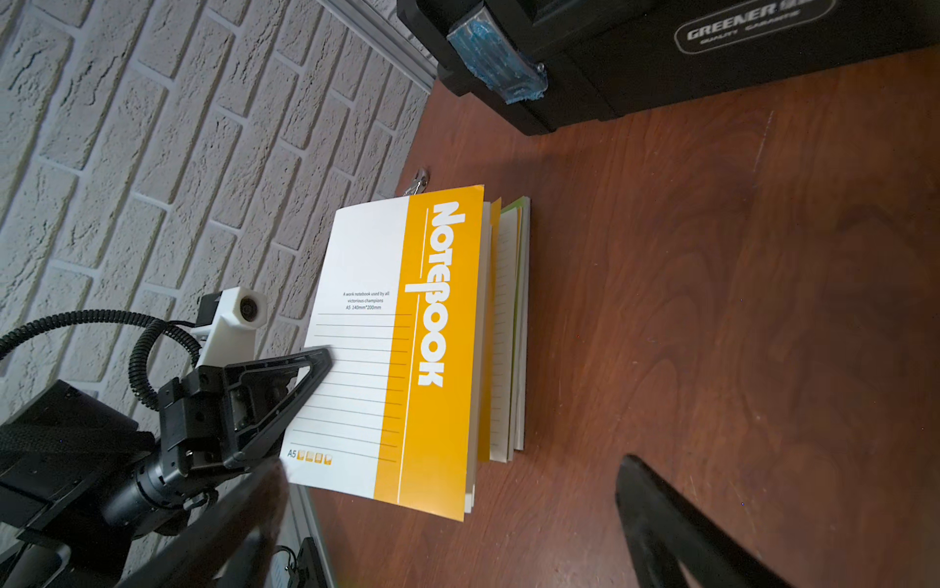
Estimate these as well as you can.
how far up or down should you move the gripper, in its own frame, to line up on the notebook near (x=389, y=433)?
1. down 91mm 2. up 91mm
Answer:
1.
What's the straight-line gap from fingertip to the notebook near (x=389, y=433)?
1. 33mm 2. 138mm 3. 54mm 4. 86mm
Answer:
2.
